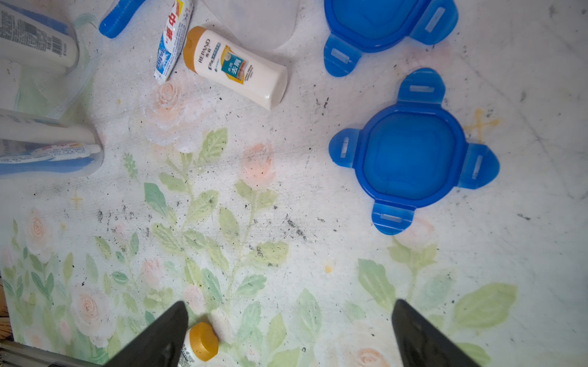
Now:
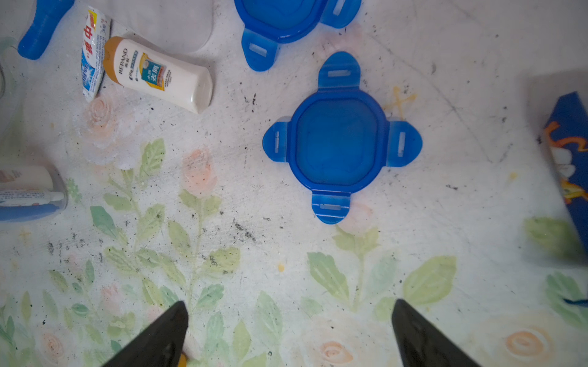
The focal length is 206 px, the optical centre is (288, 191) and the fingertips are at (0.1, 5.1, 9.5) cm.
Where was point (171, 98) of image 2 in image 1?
[247, 92]
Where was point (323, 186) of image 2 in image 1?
[387, 197]
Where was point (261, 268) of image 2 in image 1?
[307, 267]
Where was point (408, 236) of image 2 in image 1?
[468, 259]
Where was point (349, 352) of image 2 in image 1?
[386, 361]
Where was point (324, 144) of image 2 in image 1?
[395, 156]
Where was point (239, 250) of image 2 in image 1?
[287, 246]
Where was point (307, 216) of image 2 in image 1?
[363, 223]
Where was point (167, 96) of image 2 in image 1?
[242, 89]
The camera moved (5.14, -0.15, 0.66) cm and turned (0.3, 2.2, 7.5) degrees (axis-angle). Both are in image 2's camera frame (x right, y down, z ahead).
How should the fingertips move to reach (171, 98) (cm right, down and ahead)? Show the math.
Match in image 1: (247, 92)
Lens distortion: small
Without the rotation = (247, 92) rotated by (-0.3, -2.2, -7.5) degrees = (226, 99)
Parallax in x = 226 - 171 = 55 px
Pixels from centre = 226 - 288 = -62 px
Depth = (focal length · move right - pixels from centre · move ahead) / parallax = (206 · 5.14 - (-62) · 0.66) / 55 = (1058.84 - (-40.92)) / 55 = 1099.76 / 55 = 20.0 cm
Right of the camera ≈ -11.3 cm
Down from the camera ≈ -8.5 cm
Offset = (right, down, depth) - fingertips = (-11.3, -8.5, 20.0) - (0.1, 5.1, 9.5) = (-11.4, -13.6, 10.5) cm
Would the fingertips close on that exact spot? no
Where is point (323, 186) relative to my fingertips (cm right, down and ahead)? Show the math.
Match in image 1: (387, 197)
Lens distortion: small
Without the rotation = (387, 197) rotated by (-0.3, -2.2, -7.5) degrees = (377, 186)
Parallax in x = 377 - 323 = 54 px
Pixels from centre = 377 - 288 = 89 px
Depth = (focal length · move right - pixels from centre · move ahead) / parallax = (206 · 5.14 - 89 · 0.66) / 54 = (1058.84 - 58.74) / 54 = 1000.1 / 54 = 18.5 cm
Right of the camera = (x - centre x) · depth / focal length = (323 - 288) · 18.5 / 206 = 3.1 cm
Down from the camera = (y - centre y) · depth / focal length = (186 - 191) · 18.5 / 206 = -0.4 cm
Offset = (right, down, depth) - fingertips = (3.1, -0.4, 18.5) - (0.1, 5.1, 9.5) = (3.0, -5.5, 9.0) cm
Would the fingertips close on that exact spot? no
